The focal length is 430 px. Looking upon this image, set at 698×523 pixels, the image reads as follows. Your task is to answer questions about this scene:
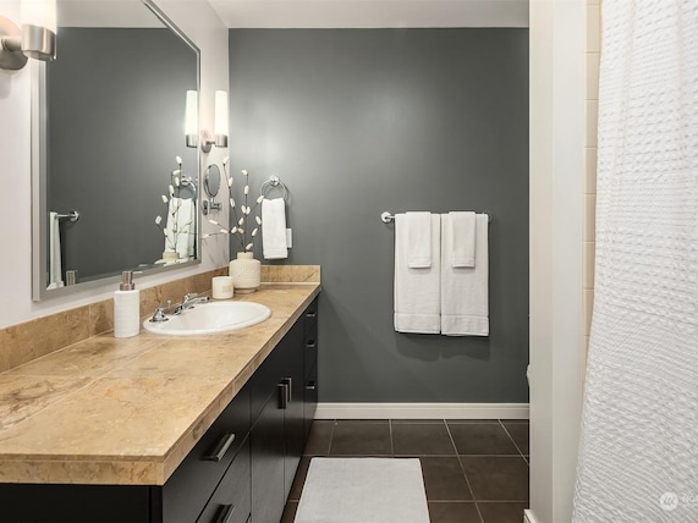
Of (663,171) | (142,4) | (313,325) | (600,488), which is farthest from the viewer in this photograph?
(313,325)

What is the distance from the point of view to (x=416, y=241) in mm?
2641

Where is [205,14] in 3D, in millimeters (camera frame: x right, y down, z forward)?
(-772, -1339, 2366)

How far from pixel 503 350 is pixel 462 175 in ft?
3.69

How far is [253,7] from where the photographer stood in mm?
2487

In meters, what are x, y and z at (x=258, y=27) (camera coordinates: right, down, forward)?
(-0.56, -1.45, 2.71)

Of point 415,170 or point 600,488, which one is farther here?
point 415,170

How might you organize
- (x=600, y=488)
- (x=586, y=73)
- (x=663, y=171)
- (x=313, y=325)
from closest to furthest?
(x=663, y=171) < (x=600, y=488) < (x=586, y=73) < (x=313, y=325)

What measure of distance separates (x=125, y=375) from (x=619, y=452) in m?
1.16

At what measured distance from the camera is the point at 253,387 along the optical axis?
3.98 feet

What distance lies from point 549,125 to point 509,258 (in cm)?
146

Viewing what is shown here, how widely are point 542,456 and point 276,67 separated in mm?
2517

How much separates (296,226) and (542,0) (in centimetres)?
176

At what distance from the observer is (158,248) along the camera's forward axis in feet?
6.00

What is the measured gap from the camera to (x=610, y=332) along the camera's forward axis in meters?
1.01

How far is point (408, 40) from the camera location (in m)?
2.68

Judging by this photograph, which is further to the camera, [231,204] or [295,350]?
[231,204]

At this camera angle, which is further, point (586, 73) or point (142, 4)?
point (142, 4)

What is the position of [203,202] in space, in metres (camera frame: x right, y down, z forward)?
(-0.76, -0.31, 2.29)

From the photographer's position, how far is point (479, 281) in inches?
104

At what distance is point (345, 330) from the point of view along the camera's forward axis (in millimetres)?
2755

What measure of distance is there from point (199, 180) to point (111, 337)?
108cm

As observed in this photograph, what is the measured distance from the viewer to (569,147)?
1.31 m
